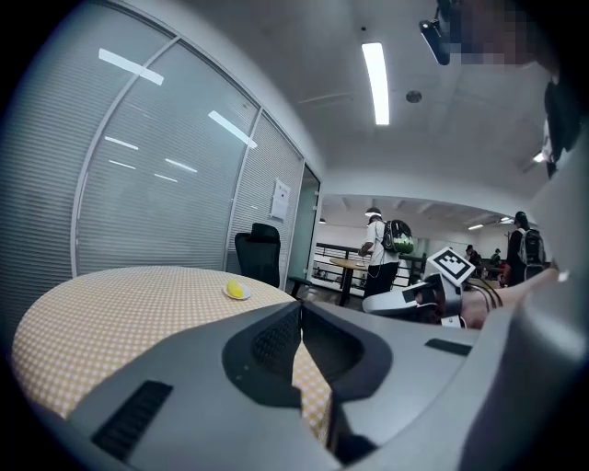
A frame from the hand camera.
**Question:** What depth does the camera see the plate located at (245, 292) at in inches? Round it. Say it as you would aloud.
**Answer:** Twenty-four inches

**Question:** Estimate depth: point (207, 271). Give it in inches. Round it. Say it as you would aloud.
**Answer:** Thirty-one inches

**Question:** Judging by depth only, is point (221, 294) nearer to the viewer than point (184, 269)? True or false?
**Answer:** True

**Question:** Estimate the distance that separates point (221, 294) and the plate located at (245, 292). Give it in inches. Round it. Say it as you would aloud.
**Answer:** Four inches

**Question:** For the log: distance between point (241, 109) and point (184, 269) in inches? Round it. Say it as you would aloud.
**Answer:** Sixty inches

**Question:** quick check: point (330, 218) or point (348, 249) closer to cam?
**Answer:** Point (348, 249)

